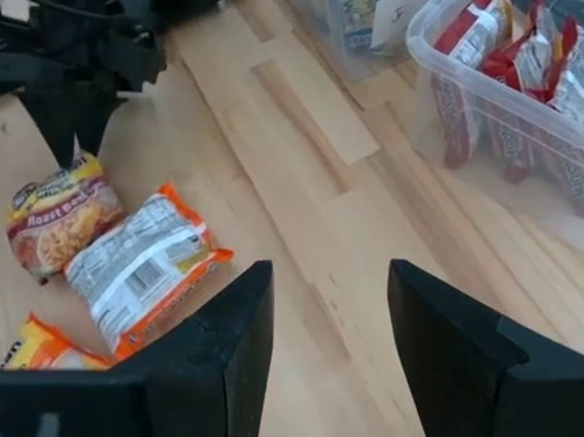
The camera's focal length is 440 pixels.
Which direction, right or left, would a robot push the orange-yellow packet @ (42, 349) to get it to the dark red Maruchan packet @ (477, 33)?
=> right
To get the dark red Maruchan packet @ (477, 33) onto the orange-yellow packet @ (42, 349), is the required image direction down or up?
=> down
